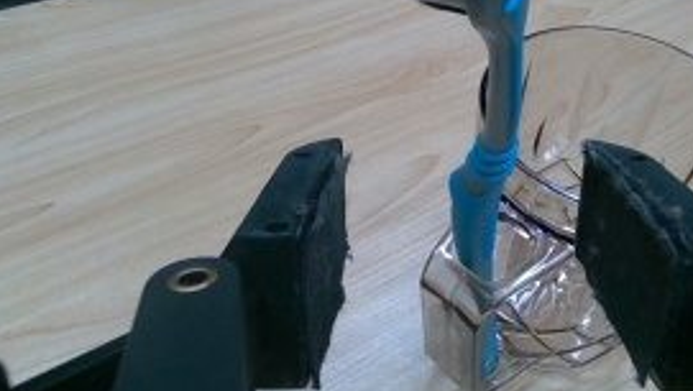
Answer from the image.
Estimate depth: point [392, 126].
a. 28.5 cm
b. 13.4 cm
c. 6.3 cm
a. 28.5 cm
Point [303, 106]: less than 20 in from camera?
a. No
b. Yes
b. Yes
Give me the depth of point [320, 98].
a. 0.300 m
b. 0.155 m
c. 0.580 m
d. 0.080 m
a. 0.300 m
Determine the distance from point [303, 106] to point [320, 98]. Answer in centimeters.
1.1 cm
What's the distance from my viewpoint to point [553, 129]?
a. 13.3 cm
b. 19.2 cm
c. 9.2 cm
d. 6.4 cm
b. 19.2 cm
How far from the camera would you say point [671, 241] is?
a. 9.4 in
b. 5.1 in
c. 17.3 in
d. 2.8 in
d. 2.8 in
